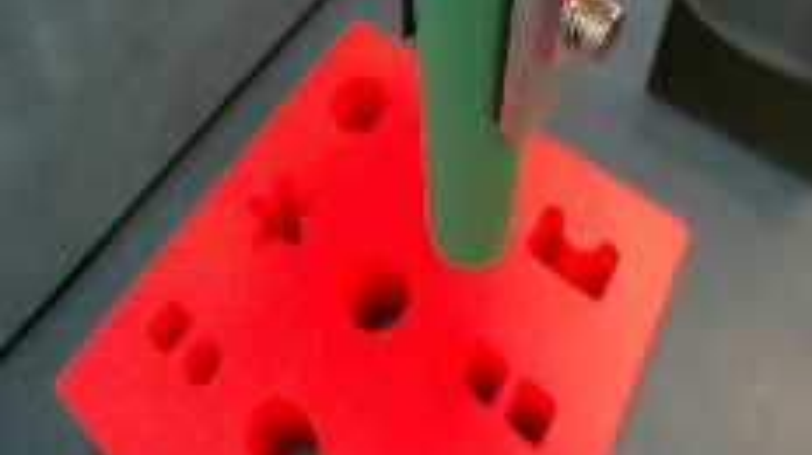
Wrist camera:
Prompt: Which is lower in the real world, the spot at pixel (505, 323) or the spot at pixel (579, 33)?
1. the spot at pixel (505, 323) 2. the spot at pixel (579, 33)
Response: 1.

